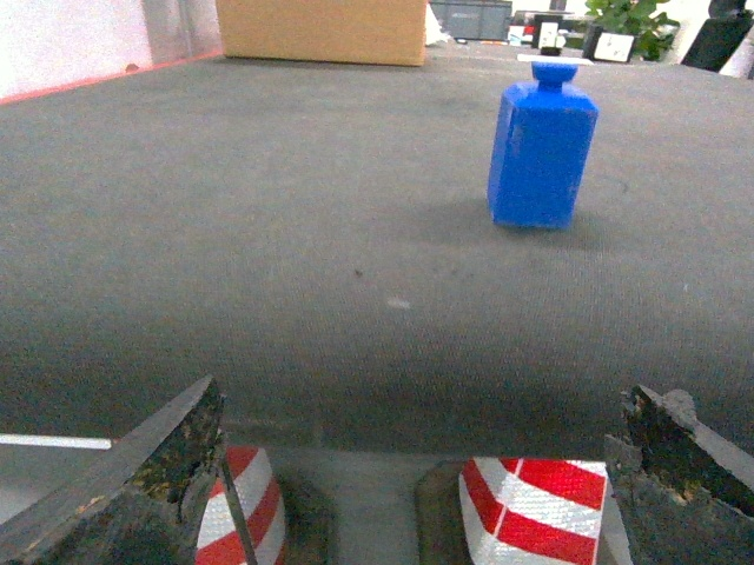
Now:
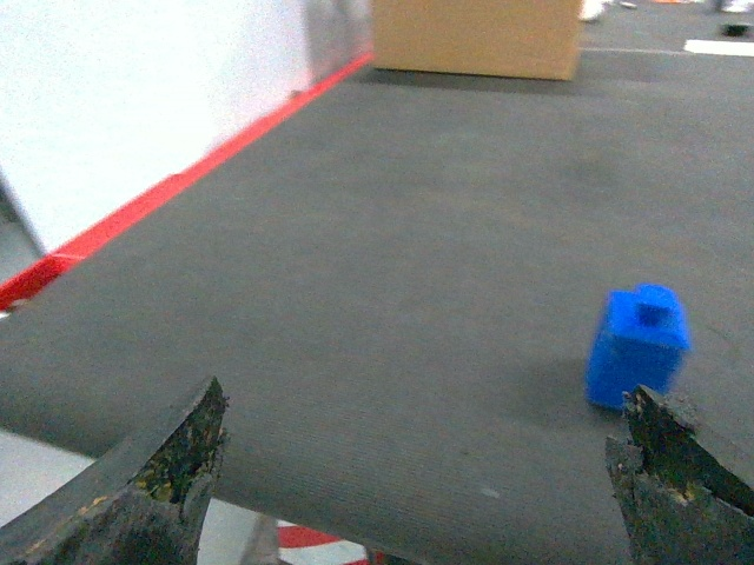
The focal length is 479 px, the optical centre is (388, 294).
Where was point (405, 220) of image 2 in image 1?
[264, 129]
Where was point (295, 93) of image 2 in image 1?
[131, 65]
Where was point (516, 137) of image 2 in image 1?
[378, 88]
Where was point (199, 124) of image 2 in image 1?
out of view
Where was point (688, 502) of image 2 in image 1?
on the gripper
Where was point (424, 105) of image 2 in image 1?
[280, 72]
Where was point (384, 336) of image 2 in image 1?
[243, 196]
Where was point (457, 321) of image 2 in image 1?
[334, 183]
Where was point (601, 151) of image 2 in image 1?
[461, 96]
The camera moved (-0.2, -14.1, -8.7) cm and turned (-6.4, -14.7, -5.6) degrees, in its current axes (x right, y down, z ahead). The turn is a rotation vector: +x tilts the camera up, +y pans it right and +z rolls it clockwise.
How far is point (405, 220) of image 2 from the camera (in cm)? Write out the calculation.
Match in image 1: (264, 129)
Lens distortion: small
With the camera's turn undone = (264, 129) rotated by (6.4, 14.7, 5.6) degrees = (406, 66)
Shift in y = 66 - 220 = -154 px
Pixels from centre = 66 - 294 = -228 px
Depth = (focal length * move down - pixels from centre * move ahead) / shift = (479 * (-14.1) - (-228) * (-8.7)) / (-154) = (-6753.9 - 1983.6) / (-154) = -8737.5 / (-154) = 56.7 cm
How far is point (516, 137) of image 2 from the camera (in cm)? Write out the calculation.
Match in image 1: (378, 88)
Lens distortion: small
With the camera's turn undone = (378, 88) rotated by (6.4, 14.7, 5.6) degrees = (531, 19)
Shift in y = 19 - 137 = -118 px
Pixels from centre = 19 - 294 = -275 px
Depth = (focal length * move down - pixels from centre * move ahead) / shift = (479 * (-14.1) - (-275) * (-8.7)) / (-118) = (-6753.9 - 2392.5) / (-118) = -9146.4 / (-118) = 77.5 cm
